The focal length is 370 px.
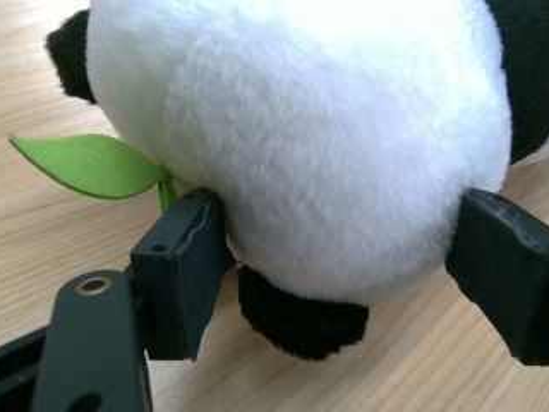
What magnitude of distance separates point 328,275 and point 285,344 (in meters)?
0.026

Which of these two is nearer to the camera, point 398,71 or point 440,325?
point 398,71

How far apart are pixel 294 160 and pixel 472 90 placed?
0.054m

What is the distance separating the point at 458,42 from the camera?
3.88 inches

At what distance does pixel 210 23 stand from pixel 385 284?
85mm

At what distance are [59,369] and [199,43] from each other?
0.079 metres

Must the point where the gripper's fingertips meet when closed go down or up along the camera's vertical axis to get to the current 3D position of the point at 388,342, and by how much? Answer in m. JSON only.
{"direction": "down", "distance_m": 0.046}

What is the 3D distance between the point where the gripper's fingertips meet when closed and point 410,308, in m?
0.067

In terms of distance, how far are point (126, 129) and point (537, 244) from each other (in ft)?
0.334

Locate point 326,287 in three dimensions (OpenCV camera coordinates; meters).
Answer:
(0.015, 0.024, 0.107)

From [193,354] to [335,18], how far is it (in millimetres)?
86

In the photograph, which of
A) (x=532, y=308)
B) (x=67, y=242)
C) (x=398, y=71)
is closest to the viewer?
(x=532, y=308)

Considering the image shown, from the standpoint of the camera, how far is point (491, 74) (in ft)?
0.343

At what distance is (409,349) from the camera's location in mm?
142

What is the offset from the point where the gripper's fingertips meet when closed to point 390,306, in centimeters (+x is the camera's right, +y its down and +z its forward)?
(3.1, 3.4, 3.9)

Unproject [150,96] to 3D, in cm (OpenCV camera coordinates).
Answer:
(-3.5, -3.1, 10.7)

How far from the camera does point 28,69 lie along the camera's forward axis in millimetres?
204

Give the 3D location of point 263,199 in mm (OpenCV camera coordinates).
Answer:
(-3, -2, 101)

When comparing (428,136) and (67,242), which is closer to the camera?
(428,136)

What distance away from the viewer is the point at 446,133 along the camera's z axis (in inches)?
3.71

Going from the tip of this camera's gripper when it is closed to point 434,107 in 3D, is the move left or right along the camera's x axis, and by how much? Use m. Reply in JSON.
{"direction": "right", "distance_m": 0.025}

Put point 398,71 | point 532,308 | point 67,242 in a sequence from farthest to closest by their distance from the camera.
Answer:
point 67,242, point 398,71, point 532,308

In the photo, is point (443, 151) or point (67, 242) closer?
point (443, 151)

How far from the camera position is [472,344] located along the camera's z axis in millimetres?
147

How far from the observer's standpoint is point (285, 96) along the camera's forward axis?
0.303 feet

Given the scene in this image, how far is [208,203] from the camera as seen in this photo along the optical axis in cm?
8.9

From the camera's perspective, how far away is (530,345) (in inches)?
2.72
